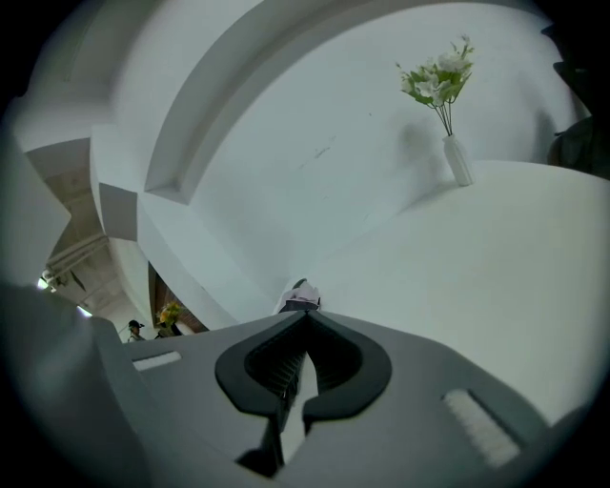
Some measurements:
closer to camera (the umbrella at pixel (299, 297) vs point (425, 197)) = the umbrella at pixel (299, 297)
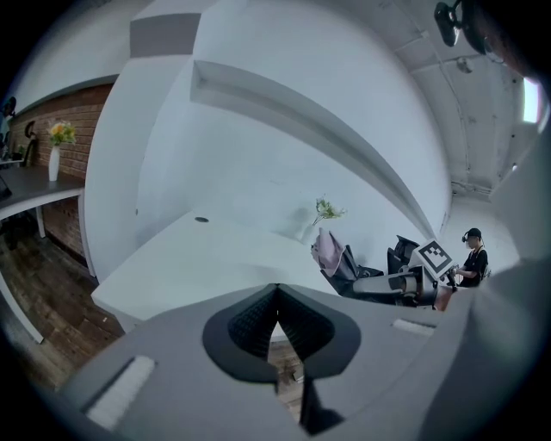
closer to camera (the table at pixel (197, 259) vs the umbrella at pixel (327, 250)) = the umbrella
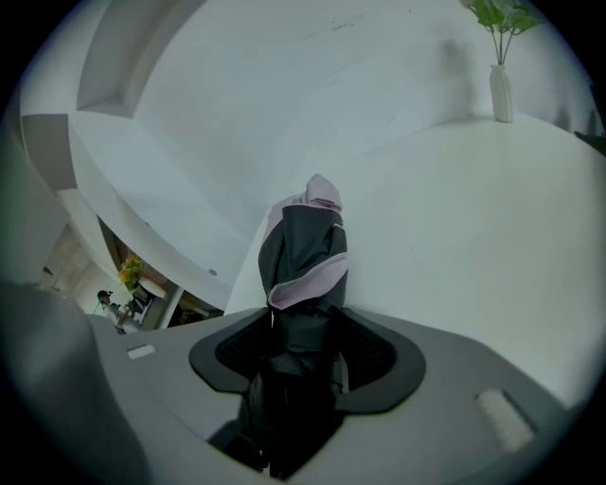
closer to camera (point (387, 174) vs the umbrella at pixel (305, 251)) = the umbrella at pixel (305, 251)
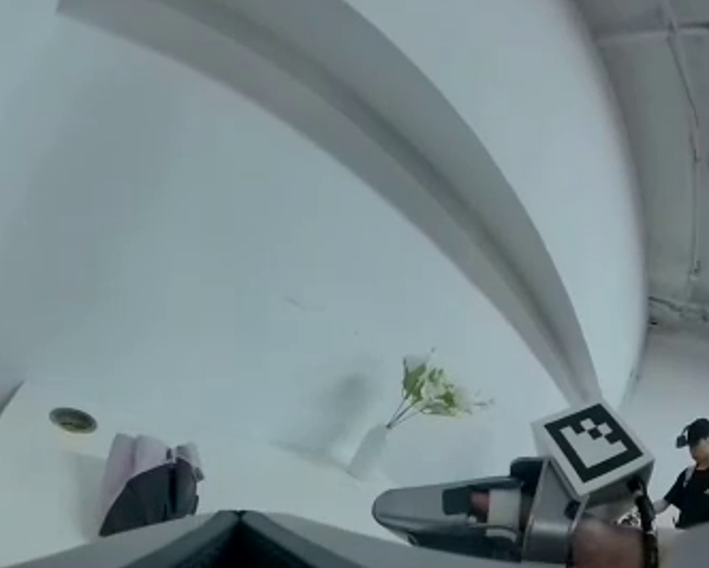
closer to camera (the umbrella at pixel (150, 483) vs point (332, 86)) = the umbrella at pixel (150, 483)
